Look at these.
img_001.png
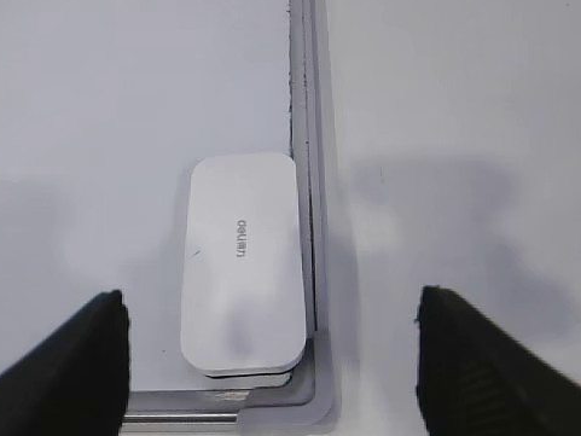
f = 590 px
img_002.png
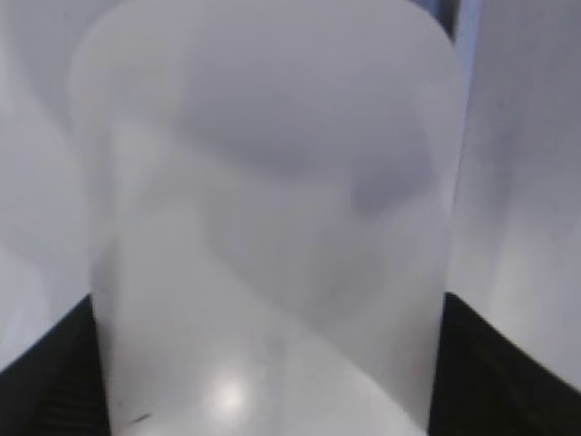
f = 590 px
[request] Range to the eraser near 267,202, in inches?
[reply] 3.8
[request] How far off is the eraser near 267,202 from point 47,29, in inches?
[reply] 2.2
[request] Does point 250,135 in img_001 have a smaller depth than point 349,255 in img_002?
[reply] No
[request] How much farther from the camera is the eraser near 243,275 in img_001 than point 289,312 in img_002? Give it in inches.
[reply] 7.7
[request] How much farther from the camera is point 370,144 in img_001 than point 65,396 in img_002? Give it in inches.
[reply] 12.2
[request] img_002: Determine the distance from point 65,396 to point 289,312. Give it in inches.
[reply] 1.5
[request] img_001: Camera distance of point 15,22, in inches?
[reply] 18.9
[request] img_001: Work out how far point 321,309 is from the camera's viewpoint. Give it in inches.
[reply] 12.4
